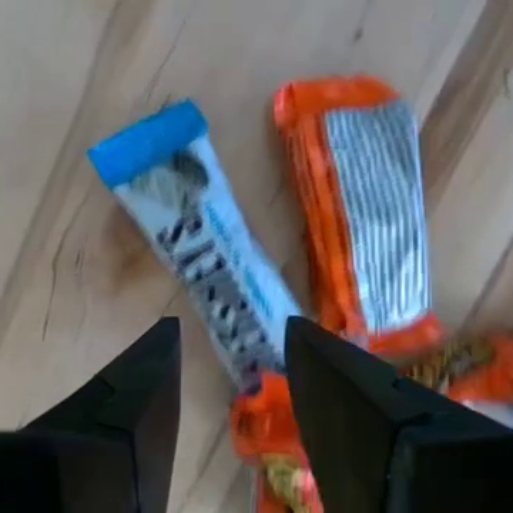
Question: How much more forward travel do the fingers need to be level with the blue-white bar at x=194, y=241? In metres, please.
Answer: ~0.028 m

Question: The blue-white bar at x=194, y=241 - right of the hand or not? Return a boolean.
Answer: False

